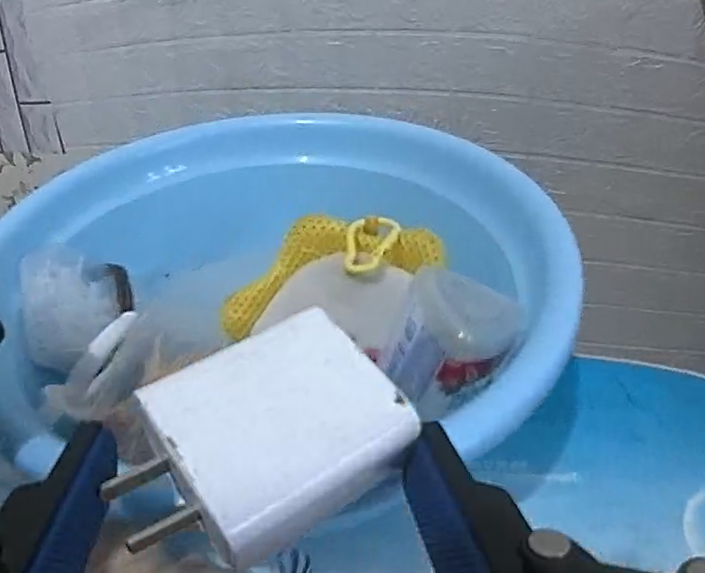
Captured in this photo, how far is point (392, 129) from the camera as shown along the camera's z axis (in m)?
0.306

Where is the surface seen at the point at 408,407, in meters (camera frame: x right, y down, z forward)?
(0.011, 0.024, 0.111)

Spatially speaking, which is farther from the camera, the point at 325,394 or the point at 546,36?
the point at 546,36

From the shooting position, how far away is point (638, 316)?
804mm

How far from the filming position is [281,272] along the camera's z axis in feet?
0.843

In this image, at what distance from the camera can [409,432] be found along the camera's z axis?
10.9 centimetres

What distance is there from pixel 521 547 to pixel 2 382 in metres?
0.170

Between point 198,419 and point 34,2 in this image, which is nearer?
point 198,419

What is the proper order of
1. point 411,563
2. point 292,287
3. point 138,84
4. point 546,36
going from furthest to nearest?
point 138,84, point 546,36, point 292,287, point 411,563

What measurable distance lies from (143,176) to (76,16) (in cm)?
55.4

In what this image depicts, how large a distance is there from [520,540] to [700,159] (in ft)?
2.411

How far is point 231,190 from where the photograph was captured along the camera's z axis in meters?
0.323

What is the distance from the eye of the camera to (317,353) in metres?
0.117

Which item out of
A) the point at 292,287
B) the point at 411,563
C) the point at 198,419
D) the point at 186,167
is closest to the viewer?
the point at 198,419

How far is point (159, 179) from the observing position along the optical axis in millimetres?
308

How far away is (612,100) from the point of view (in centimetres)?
62.5

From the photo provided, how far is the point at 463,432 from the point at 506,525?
0.057m

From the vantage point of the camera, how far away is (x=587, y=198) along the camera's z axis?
2.330ft

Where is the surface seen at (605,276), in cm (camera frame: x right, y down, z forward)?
(37.0, -1.3, 77.6)

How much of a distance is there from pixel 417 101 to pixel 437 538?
65.1 centimetres

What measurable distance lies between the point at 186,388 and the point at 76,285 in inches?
6.07

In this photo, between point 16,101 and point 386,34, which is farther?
point 16,101

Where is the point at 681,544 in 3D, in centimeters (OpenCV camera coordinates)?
(14.7, 10.9, 20.1)
